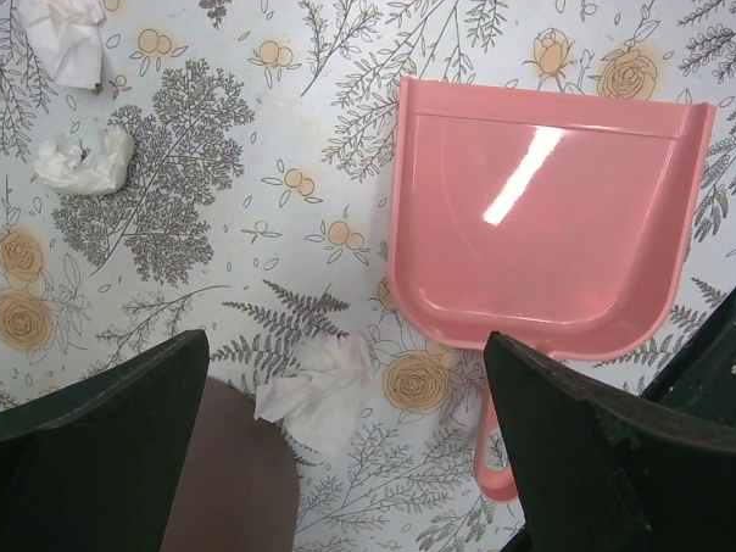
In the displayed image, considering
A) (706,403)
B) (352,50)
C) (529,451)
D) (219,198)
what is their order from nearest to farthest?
1. (529,451)
2. (352,50)
3. (219,198)
4. (706,403)

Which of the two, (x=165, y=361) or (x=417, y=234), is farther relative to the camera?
(x=417, y=234)

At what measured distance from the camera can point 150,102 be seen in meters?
0.24

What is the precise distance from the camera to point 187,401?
0.13 metres

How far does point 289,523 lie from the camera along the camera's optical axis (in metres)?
0.25

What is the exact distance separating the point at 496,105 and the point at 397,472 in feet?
0.72

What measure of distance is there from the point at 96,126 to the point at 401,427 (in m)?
0.24

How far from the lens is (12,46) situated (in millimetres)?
232

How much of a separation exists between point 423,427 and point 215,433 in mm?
122

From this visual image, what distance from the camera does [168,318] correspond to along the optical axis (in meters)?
0.27

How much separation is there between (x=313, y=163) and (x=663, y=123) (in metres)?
0.17

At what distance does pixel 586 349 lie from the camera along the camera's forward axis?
258 millimetres

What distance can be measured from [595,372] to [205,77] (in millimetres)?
262

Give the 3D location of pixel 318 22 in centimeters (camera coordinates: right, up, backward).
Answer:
(-2.4, 12.0, -22.7)

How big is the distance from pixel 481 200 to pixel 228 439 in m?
0.18

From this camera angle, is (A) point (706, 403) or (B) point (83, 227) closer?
(B) point (83, 227)

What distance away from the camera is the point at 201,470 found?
20.5 centimetres

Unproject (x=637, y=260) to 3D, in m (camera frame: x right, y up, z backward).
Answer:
(0.141, 0.008, -0.253)

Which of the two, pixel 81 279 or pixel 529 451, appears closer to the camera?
pixel 529 451

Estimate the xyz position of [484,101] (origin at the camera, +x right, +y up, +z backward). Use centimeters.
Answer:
(5.6, 8.4, -23.5)

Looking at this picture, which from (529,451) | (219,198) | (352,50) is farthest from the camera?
(219,198)

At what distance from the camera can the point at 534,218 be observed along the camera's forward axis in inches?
9.82

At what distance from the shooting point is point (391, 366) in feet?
0.91
